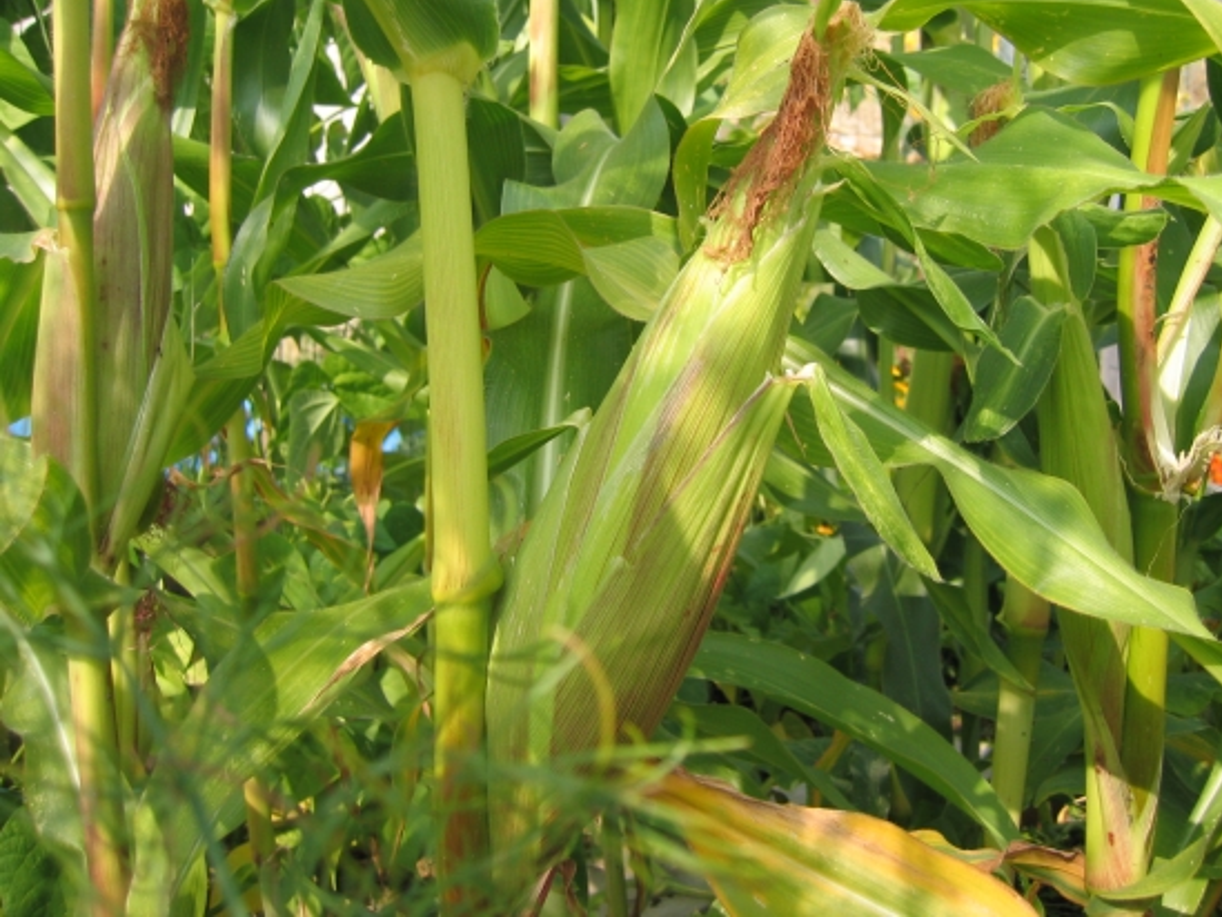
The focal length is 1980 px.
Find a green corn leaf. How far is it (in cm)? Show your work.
Position in the image: (1013, 513)
Endpoints: (791, 352), (1205, 633)
Span in pixels = sqrt((1205 - 791)**2 + (633 - 352)**2) = 500 px
Actual span ~ 15.0 cm
Depth = focal length * actual span / span in pixels = 1980 * 15.0 / 500 = 59.4 cm
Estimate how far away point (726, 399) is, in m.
0.55
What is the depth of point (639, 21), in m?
0.76
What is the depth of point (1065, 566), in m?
0.58
